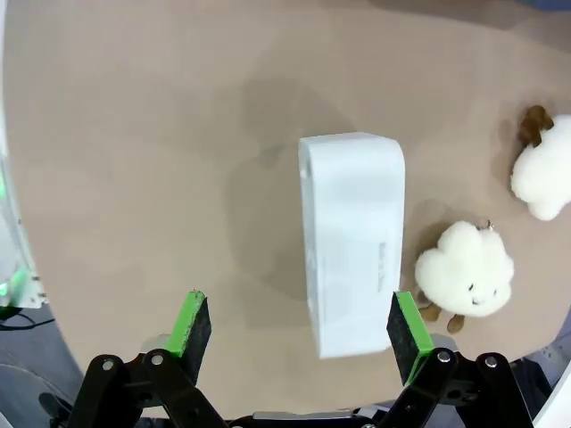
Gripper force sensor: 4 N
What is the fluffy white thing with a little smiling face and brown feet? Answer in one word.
Plushie
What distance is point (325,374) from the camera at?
28 cm
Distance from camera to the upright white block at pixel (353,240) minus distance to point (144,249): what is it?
-7 cm
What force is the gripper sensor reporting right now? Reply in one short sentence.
The gripper force sensor reads 4 N.
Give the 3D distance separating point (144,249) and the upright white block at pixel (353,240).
16 cm
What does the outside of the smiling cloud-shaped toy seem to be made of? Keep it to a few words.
Soft, fluffy plush fabric
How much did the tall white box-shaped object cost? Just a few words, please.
Can't tell from the photo
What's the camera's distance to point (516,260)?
26 cm
